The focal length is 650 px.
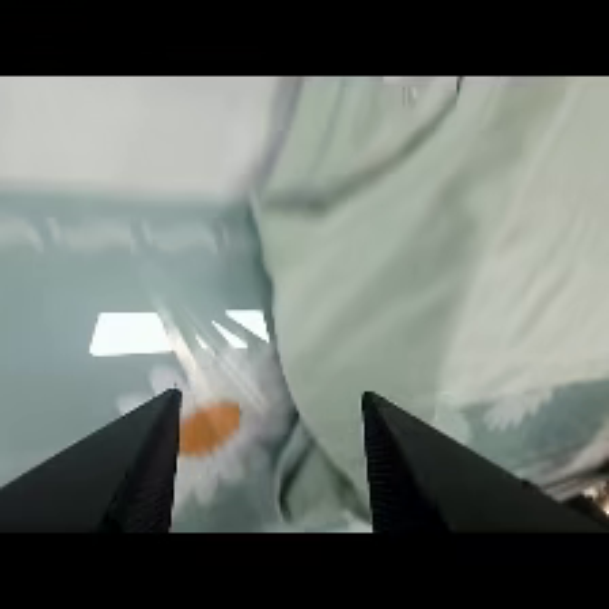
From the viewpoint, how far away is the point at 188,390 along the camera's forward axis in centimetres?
31.1

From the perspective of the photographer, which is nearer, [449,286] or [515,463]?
[449,286]

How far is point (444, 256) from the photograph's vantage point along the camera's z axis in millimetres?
366

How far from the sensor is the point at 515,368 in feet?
1.613

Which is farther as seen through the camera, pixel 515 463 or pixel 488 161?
pixel 515 463

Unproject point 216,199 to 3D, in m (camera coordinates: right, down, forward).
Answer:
(-0.027, -0.046, 0.261)

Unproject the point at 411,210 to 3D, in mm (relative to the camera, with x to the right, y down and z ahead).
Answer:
(64, -53, 329)

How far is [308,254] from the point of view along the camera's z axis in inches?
12.04

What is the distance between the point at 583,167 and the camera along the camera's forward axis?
15.45 inches

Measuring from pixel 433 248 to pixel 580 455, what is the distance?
44.1cm

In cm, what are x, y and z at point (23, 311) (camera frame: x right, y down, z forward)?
(-9.6, -0.1, 24.1)

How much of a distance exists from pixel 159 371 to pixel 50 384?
1.90 inches

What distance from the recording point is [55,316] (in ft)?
0.818

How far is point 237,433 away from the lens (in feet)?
1.148

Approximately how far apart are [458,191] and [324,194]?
8.9cm

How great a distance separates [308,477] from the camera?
403mm

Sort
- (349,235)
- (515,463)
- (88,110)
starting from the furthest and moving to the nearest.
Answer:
(515,463), (349,235), (88,110)

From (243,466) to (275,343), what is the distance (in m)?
0.084

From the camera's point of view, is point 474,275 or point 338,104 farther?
point 474,275

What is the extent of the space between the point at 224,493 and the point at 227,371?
93 millimetres

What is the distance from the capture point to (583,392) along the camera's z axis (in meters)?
0.595

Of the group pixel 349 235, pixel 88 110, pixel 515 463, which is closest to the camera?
pixel 88 110

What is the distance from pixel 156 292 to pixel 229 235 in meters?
0.039
